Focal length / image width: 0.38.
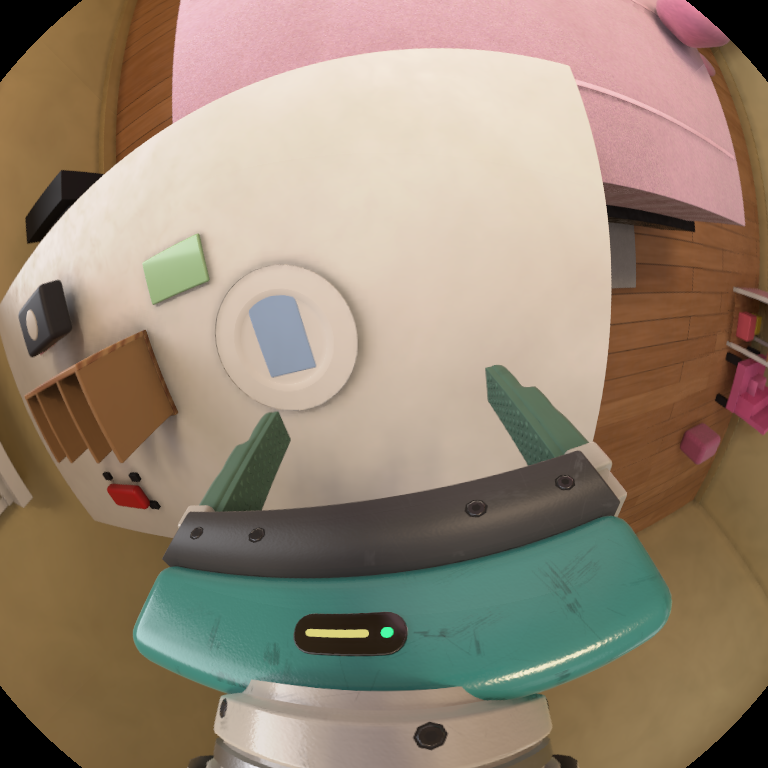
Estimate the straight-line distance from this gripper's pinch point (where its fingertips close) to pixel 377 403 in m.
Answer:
0.196

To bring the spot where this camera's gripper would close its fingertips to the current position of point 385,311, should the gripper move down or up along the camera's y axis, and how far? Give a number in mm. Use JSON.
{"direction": "up", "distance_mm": 88}

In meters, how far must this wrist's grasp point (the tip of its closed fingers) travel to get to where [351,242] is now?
0.197

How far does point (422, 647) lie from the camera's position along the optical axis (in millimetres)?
31

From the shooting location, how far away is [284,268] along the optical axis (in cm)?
27.4

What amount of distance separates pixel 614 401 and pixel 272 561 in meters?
1.669

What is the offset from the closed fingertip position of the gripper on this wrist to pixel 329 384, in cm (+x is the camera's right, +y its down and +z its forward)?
(-6.0, -1.1, 17.6)

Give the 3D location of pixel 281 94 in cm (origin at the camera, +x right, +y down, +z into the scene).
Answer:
(-11.1, -31.2, 19.3)

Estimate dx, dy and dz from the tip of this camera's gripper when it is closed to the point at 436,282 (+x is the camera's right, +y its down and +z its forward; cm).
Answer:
(5.5, -11.7, 13.7)

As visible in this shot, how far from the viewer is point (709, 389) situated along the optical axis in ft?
3.852

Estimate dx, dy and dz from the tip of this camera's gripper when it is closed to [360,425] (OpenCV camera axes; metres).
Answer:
(-0.028, 0.040, 0.208)

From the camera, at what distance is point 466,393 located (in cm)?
34.2

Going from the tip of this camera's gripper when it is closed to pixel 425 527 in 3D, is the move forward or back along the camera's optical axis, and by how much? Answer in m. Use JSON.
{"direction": "back", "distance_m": 0.099}

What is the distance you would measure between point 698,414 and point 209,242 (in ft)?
8.921

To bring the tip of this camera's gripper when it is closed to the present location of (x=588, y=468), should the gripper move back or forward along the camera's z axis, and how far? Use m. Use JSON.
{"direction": "back", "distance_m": 0.099}

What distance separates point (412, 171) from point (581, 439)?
0.283m

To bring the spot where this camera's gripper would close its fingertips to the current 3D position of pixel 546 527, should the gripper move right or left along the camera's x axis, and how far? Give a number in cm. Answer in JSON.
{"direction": "right", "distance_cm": 3.2}

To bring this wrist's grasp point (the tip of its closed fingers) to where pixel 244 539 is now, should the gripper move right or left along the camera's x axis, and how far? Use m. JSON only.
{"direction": "left", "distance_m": 0.032}

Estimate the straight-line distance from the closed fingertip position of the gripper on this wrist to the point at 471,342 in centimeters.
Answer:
20.0

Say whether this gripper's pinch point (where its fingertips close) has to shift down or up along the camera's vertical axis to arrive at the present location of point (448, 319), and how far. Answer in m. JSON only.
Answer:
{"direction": "up", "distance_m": 0.081}
